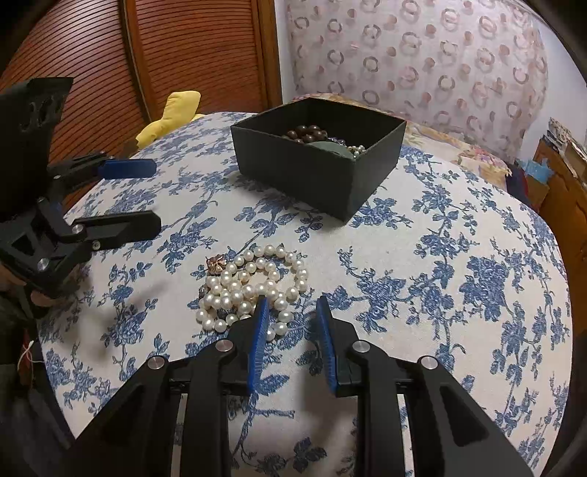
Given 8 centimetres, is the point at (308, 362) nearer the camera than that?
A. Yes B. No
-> B
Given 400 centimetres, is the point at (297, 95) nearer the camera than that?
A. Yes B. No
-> A
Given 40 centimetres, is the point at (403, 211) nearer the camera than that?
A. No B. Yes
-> B
